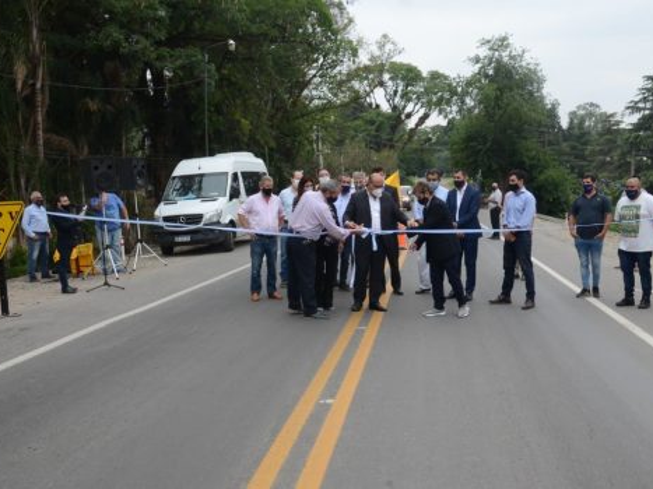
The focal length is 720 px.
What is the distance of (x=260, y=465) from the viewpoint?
448 cm

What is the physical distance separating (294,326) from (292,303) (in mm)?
950

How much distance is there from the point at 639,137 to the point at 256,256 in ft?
229

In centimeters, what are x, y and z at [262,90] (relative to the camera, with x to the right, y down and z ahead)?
(-285, -686, 3230)

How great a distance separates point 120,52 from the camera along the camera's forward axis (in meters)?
22.1

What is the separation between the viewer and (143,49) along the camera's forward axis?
22104mm

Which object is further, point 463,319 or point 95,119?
point 95,119

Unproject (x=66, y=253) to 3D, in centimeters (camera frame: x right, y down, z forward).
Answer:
(-472, 17, 1342)

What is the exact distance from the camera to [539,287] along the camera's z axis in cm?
1197

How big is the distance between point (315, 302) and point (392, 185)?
4.16 metres

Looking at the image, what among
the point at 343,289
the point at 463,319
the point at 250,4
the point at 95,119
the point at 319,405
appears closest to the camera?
the point at 319,405

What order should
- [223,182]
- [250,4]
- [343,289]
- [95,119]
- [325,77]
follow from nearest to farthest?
[343,289] → [223,182] → [95,119] → [250,4] → [325,77]

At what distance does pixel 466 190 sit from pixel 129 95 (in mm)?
17891

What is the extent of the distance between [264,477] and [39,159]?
16036 millimetres

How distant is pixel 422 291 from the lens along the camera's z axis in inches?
450

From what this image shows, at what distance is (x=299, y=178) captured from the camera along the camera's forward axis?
11729mm

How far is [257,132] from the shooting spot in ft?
110

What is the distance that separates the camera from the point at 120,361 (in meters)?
7.37

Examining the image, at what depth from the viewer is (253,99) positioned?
32164mm

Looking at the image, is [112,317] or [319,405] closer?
[319,405]

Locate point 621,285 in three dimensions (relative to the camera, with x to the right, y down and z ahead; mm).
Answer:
(5085, 712, 12198)

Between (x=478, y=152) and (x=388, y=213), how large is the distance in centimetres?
5064

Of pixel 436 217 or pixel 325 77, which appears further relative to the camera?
pixel 325 77
